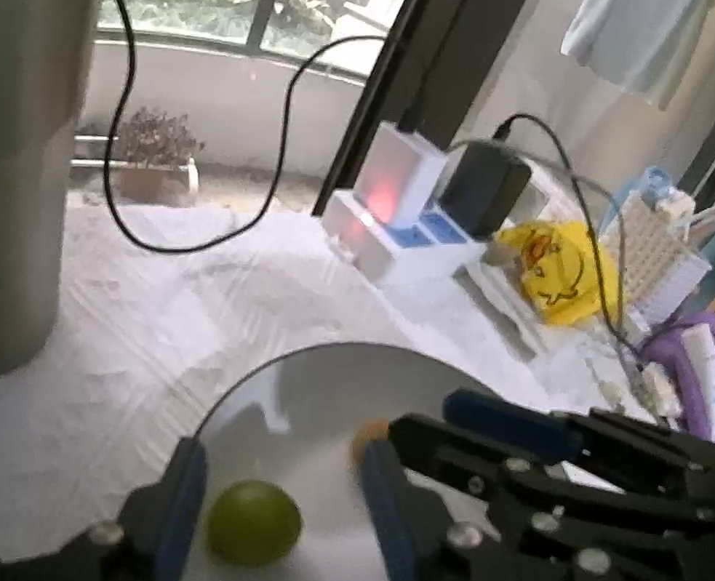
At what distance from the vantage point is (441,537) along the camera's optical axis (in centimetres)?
7.8

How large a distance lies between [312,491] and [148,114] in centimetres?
151.7

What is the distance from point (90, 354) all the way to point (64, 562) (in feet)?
0.402

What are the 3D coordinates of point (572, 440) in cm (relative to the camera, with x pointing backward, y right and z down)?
(-14.4, 8.1, 5.1)

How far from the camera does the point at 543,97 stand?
1.733 metres

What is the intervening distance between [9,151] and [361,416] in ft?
0.540

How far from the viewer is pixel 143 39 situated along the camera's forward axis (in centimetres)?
135.6

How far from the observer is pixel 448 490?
0.180m

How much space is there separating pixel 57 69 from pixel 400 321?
0.719ft

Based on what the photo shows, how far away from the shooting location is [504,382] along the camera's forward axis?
0.264m

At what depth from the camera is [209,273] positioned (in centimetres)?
22.8

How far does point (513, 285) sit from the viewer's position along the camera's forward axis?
31.4cm

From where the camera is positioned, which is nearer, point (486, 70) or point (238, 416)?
point (238, 416)

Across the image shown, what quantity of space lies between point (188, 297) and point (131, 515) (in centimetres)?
14.5

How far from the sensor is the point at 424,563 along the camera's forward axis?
0.233ft

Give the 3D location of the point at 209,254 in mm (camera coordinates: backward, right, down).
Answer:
(-238, -82, -21)

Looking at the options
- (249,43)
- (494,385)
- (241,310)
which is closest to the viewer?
(241,310)

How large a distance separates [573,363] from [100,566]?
337 millimetres

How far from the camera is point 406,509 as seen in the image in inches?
3.41

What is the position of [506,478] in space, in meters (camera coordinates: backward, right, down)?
(-0.106, 0.041, 0.048)

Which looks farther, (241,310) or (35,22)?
(241,310)

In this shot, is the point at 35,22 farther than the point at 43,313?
No

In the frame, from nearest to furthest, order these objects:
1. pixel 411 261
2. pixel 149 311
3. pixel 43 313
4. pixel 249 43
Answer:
pixel 43 313
pixel 149 311
pixel 411 261
pixel 249 43
